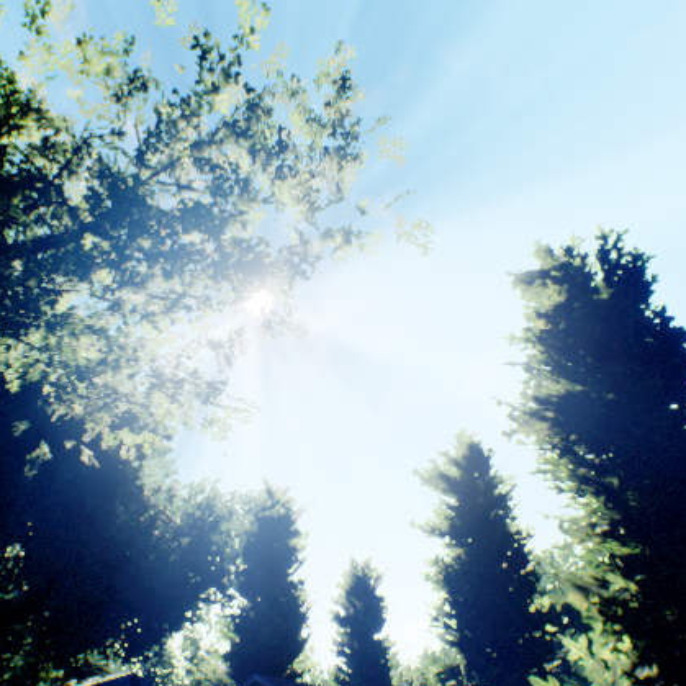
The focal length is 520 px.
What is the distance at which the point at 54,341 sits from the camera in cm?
695

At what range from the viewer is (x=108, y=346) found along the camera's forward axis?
23.0ft

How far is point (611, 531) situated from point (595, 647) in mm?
2742

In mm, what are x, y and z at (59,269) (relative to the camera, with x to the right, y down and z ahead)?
(-3571, -912, 6405)

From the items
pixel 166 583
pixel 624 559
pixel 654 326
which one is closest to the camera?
pixel 624 559

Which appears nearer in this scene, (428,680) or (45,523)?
(45,523)

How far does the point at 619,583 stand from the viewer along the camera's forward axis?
34.0 feet

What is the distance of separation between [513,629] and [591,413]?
25475 millimetres

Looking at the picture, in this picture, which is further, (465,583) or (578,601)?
(465,583)

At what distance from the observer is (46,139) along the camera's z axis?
829 centimetres

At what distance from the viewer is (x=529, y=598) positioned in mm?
35539

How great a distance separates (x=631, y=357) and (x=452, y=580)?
91.7ft

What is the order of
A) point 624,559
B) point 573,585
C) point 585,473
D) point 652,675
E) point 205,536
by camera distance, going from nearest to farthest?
1. point 652,675
2. point 624,559
3. point 573,585
4. point 585,473
5. point 205,536

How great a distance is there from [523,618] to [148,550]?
79.5ft

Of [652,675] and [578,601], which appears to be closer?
[652,675]

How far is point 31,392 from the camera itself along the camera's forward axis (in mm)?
31287

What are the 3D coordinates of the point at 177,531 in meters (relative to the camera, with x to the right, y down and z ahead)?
(-10.43, 11.82, 31.67)

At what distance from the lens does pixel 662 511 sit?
1023 cm

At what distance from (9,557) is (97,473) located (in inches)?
578

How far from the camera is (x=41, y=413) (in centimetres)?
2922

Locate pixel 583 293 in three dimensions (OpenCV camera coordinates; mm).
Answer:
(6354, -1268, 14474)

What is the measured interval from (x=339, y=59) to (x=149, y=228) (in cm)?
792

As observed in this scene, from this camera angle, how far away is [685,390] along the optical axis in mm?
12953
